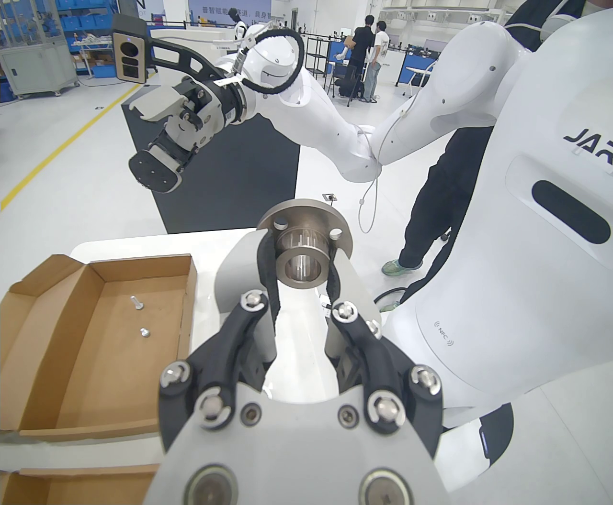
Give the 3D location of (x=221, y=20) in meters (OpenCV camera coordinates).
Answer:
(-1.685, -5.158, 4.647)

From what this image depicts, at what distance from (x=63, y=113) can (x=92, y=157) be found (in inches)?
72.67

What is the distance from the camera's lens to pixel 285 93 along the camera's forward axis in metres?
0.351

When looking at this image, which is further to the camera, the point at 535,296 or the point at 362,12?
the point at 362,12

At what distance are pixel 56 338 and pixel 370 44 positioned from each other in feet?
17.298

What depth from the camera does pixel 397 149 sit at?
46.1 centimetres

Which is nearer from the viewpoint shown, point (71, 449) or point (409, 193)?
point (71, 449)

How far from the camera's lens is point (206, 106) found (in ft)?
0.822

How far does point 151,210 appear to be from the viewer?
1.853 metres

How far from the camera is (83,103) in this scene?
338.8 centimetres

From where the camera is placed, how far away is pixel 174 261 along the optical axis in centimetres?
50.5

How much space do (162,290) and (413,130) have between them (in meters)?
0.610

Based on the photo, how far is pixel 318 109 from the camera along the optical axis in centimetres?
39.4

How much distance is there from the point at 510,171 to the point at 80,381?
68.1 centimetres

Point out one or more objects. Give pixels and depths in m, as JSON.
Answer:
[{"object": "flange", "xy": [307, 225], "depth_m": 0.135}]

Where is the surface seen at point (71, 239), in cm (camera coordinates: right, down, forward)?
(-162.2, -11.7, 153.8)

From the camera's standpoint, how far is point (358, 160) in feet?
1.682

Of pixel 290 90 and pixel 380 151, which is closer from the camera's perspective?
pixel 290 90
